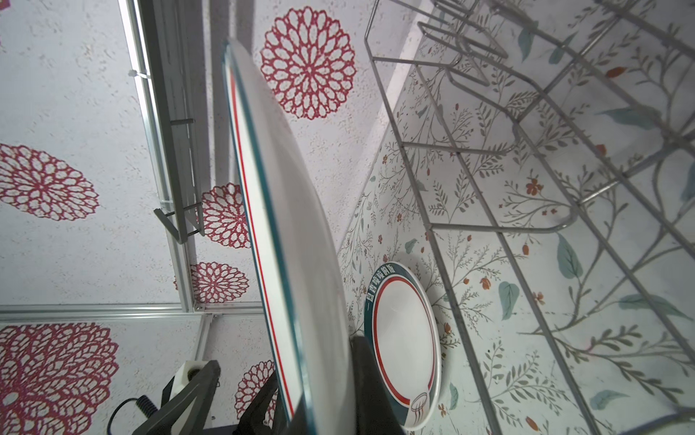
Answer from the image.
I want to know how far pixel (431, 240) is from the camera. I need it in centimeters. Its depth is about 33 centimeters.
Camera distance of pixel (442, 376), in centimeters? Maybe 29 centimeters.
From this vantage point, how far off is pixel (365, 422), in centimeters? Around 6 centimeters.
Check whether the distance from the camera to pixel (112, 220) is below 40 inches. yes
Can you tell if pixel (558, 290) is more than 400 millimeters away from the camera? no
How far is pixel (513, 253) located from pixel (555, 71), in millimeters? About 147 millimeters, straight-line.
